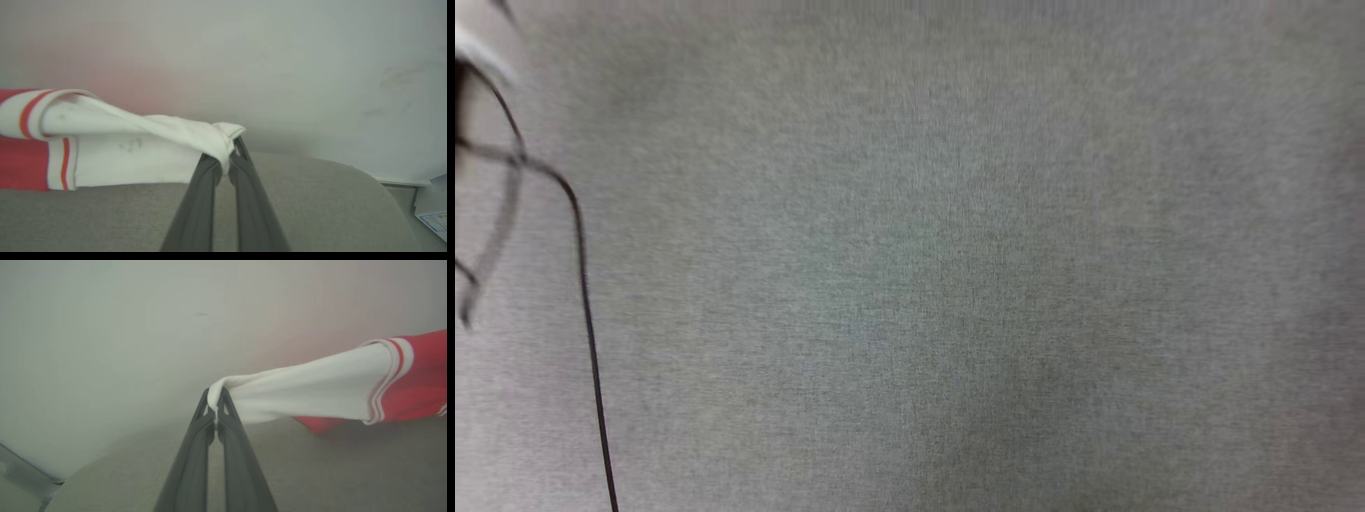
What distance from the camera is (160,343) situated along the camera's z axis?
1.108 ft

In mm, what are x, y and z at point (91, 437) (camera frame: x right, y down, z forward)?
(-382, 165, 477)

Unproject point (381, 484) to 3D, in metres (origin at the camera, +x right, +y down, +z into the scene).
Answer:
(0.181, 0.119, 0.185)

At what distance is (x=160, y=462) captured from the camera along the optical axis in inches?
9.96

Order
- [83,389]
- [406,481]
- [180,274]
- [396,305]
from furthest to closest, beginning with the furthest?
[83,389]
[396,305]
[180,274]
[406,481]

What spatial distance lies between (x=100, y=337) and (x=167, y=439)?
237 mm

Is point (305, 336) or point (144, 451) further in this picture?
point (305, 336)

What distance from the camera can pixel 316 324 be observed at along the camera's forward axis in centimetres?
32.8

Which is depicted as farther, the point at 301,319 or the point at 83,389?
the point at 83,389

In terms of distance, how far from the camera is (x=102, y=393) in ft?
1.295

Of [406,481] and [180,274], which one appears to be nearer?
[406,481]

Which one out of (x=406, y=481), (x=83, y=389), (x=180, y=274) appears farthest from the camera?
(x=83, y=389)

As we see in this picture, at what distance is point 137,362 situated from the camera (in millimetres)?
358

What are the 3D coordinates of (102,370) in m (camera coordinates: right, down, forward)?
(-0.262, -0.022, 0.364)

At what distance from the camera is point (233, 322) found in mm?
320

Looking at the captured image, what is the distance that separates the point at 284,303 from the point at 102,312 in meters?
0.328

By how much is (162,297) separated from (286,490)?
1.110 ft

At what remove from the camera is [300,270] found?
27.7cm

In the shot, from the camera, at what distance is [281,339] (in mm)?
343

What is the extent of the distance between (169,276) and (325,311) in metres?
0.284

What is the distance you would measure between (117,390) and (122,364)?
0.074 meters

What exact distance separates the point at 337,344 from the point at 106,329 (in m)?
0.463

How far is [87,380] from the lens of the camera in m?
0.374
